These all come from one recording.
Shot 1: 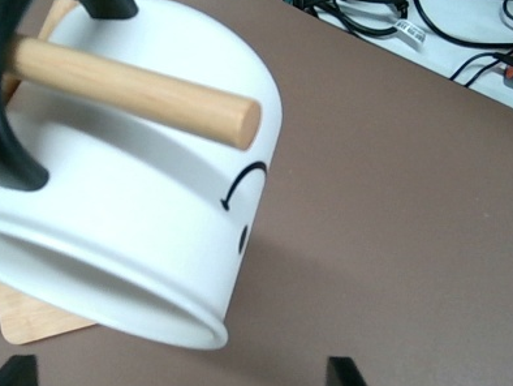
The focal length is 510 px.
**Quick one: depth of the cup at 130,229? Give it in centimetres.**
11.9 centimeters

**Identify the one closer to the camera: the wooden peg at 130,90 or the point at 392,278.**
the wooden peg at 130,90

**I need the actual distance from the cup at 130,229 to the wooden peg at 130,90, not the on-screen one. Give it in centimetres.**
3.6 centimeters

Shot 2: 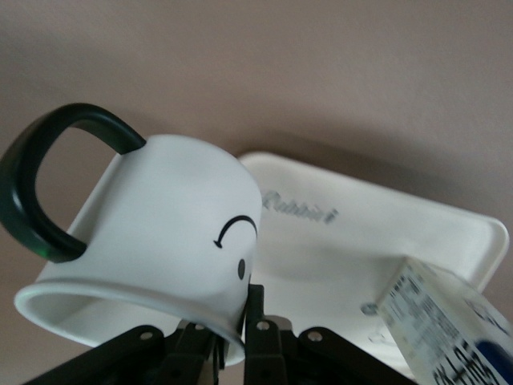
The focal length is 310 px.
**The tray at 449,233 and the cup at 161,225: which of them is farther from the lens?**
the tray

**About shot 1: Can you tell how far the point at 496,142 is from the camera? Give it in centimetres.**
48.3 centimeters

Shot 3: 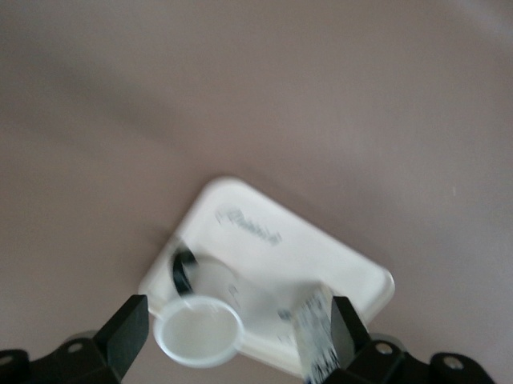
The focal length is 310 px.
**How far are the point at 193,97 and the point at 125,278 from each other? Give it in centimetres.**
24.9 centimeters

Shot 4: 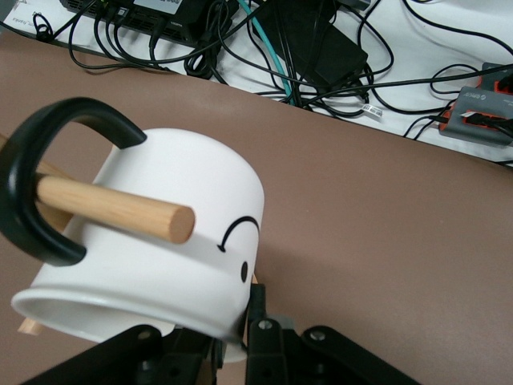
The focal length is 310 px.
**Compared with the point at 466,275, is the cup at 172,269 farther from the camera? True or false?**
false

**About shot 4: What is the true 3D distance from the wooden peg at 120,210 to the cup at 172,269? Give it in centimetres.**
3.2 centimeters

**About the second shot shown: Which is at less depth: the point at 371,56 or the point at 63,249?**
the point at 63,249

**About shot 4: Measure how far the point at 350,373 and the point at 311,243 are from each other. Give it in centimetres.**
31.7 centimeters

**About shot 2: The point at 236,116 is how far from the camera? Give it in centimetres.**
26.5 centimeters

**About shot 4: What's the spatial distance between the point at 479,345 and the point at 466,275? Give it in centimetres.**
8.2 centimeters

